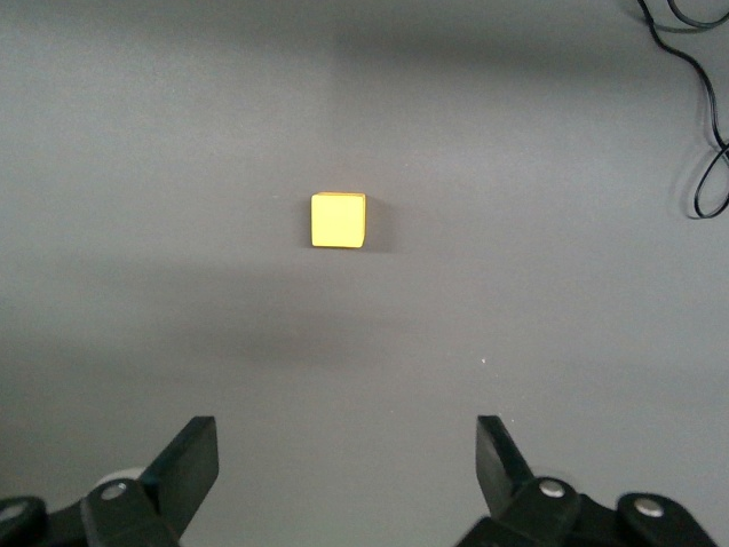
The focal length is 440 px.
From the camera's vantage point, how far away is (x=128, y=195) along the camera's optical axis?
489mm

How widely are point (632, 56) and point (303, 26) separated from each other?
0.33 metres

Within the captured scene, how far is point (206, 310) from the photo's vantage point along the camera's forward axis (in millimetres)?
515

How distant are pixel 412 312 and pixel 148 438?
0.37 m

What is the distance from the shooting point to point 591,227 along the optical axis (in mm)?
473

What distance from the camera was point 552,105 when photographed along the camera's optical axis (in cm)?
44.8

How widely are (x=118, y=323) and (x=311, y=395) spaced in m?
0.24

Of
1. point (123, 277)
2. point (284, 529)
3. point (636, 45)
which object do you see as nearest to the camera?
point (636, 45)

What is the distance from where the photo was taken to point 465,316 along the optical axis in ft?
1.64

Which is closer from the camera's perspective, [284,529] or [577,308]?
[577,308]

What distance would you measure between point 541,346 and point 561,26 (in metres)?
0.34

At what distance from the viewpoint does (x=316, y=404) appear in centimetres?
53.5

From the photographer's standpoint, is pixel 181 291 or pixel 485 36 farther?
pixel 181 291

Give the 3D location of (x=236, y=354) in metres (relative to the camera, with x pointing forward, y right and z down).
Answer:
(0.525, -0.152, 0.096)

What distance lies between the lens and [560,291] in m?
0.49

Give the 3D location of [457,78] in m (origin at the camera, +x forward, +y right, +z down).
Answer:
(0.447, 0.094, -0.198)

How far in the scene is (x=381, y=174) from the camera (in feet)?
1.55

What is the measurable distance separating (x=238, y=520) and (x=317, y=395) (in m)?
0.21

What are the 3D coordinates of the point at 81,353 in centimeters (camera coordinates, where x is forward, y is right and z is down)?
(53.5, -34.3, 9.7)

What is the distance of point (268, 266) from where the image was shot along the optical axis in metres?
0.50

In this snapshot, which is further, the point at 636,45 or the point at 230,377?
the point at 230,377

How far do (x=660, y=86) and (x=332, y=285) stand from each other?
395mm

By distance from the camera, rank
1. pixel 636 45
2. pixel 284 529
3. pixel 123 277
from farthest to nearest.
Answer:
pixel 284 529 > pixel 123 277 > pixel 636 45
